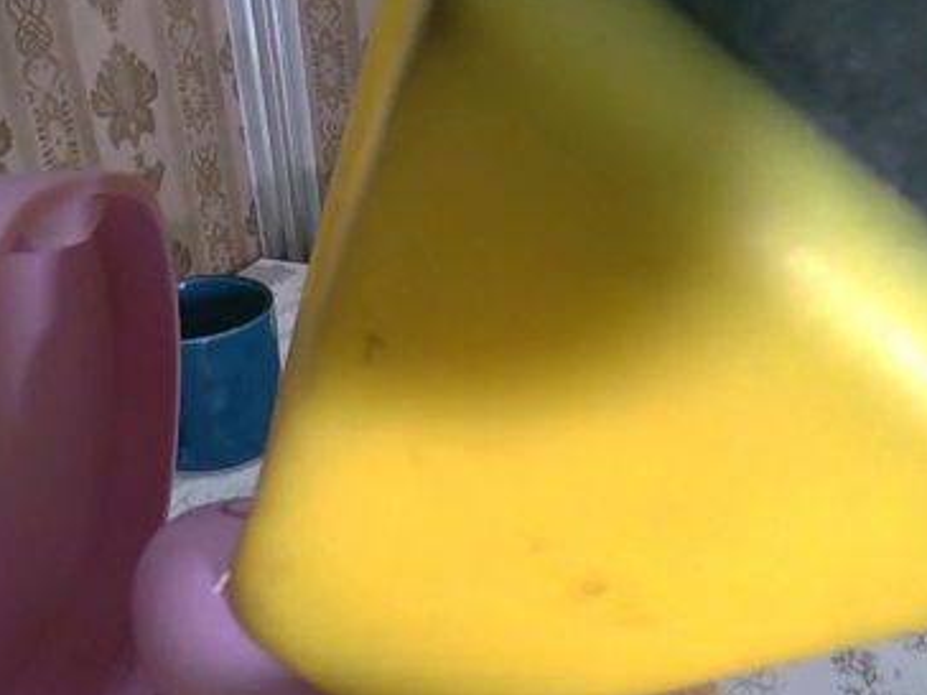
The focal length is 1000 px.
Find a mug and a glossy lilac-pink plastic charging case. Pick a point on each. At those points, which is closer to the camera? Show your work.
Mug: pixel (215, 423), depth ≈ 53.7 cm
Glossy lilac-pink plastic charging case: pixel (3, 370), depth ≈ 7.1 cm
Comparison: 7.1 < 53.7
Closer to the camera: glossy lilac-pink plastic charging case
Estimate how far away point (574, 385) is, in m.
0.036
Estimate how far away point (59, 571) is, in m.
0.081
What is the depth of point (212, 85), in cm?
78.3
